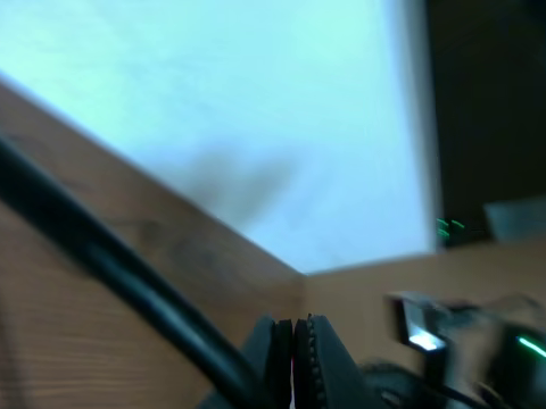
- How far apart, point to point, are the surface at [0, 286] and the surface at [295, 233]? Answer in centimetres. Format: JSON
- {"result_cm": 53}
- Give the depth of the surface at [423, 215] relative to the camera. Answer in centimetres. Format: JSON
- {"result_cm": 73}
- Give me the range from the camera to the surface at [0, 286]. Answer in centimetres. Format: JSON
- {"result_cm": 32}
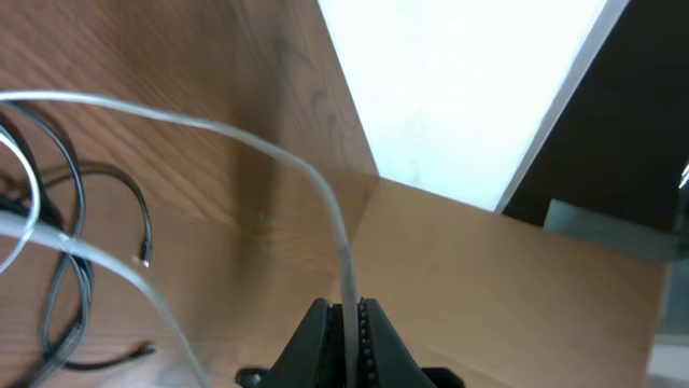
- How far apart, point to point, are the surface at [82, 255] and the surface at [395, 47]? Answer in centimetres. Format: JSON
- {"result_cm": 48}
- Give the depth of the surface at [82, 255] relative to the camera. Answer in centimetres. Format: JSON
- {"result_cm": 31}
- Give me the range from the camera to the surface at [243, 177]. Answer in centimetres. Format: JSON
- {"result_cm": 49}
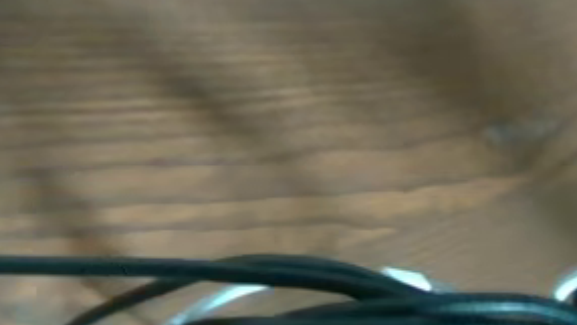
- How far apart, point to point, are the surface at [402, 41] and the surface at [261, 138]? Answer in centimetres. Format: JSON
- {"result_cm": 13}
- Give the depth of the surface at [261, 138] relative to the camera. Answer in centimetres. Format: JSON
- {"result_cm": 34}
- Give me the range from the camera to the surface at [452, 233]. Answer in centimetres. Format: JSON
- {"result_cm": 40}
